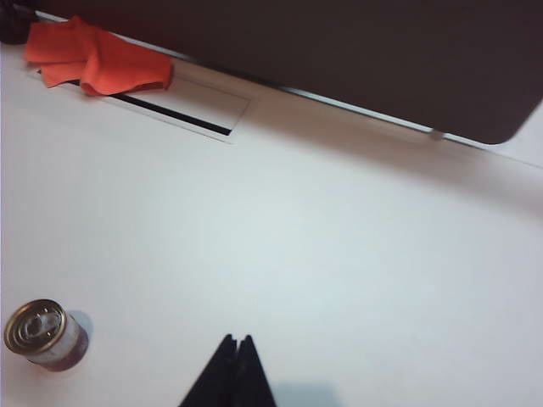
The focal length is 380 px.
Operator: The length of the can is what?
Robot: 8.4 centimeters
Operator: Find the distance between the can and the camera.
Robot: 36.6 centimeters
